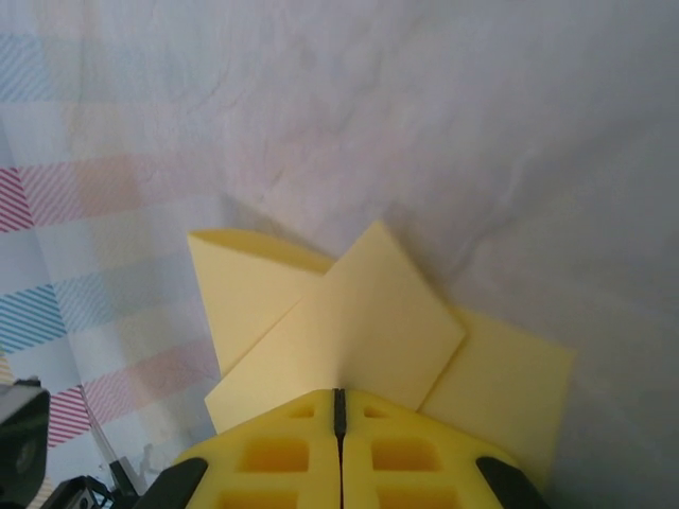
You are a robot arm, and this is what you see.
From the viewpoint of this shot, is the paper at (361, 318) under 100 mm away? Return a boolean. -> true
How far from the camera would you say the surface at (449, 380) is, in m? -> about 0.070 m
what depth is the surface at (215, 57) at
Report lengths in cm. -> about 10.1 cm
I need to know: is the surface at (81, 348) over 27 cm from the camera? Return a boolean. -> true
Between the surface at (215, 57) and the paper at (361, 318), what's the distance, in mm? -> about 72 mm
